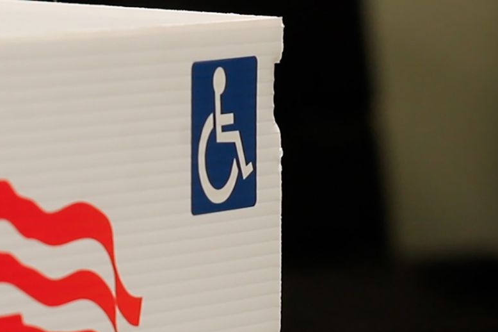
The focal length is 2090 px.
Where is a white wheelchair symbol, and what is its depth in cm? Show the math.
Position in the image: (220, 137)
Opposite edges: (219, 66), (222, 201)
Span in the image = √((222 - 219)² + (201 - 66)²) = 135 px
Real span ≈ 8.9 cm
Depth = focal length × real span / span in the image = 2090 × 8.9 / 135 = 137.8 cm
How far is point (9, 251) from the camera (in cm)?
127.4
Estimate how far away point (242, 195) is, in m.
1.40
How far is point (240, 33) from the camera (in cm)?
138.2
